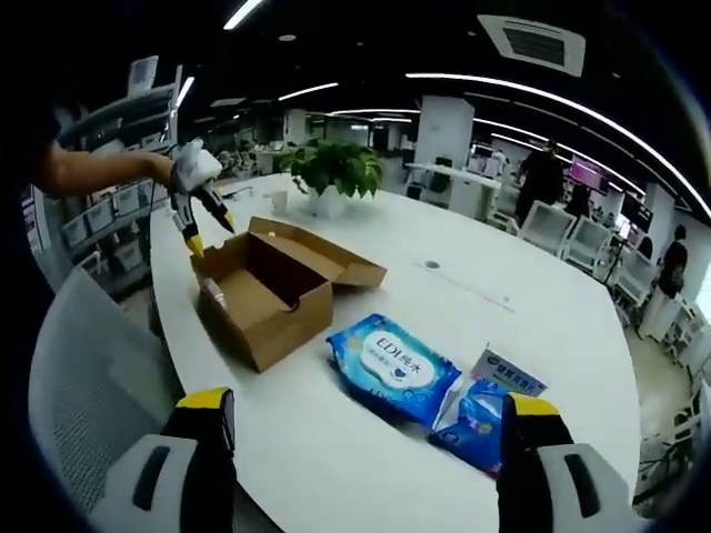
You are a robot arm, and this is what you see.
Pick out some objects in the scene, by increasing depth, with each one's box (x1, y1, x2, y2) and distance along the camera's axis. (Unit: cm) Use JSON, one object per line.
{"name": "blue wet wipes pack", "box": [430, 378, 508, 477], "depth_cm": 20.7}
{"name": "blue wet wipes pack", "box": [327, 314, 461, 429], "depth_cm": 28.9}
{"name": "open cardboard box", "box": [191, 218, 387, 372], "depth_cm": 46.6}
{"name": "green potted plant", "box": [281, 140, 382, 218], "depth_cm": 69.2}
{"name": "white cup", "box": [270, 191, 288, 215], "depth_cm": 81.4}
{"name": "white office chair", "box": [518, 200, 577, 257], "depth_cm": 151.5}
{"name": "white office chair", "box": [488, 185, 520, 231], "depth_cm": 258.7}

